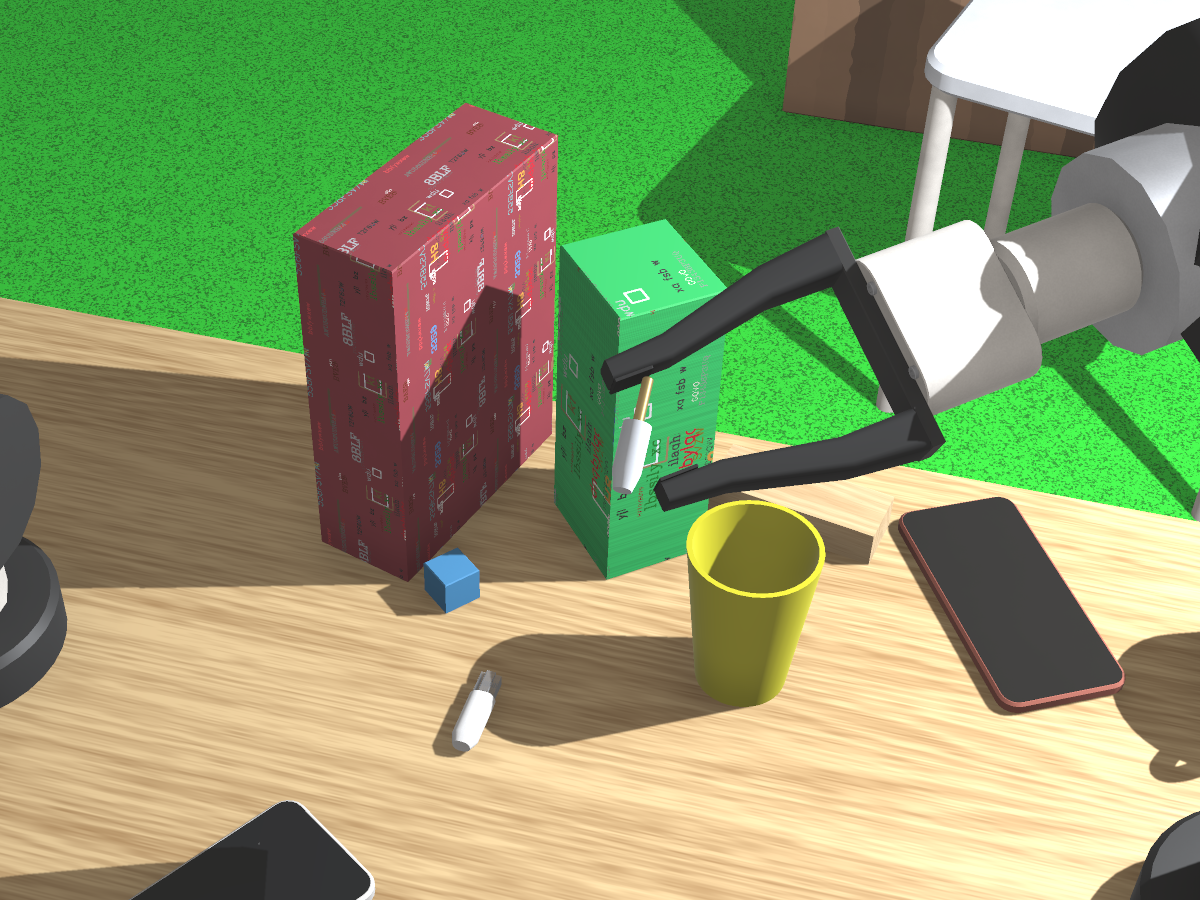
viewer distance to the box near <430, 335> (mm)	960
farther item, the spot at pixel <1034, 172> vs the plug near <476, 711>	spot at pixel <1034, 172>
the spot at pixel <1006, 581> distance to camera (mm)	1053
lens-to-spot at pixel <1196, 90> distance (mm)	669
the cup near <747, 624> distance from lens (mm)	930
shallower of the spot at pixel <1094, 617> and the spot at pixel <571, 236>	spot at pixel <1094, 617>
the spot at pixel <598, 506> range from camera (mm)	1032
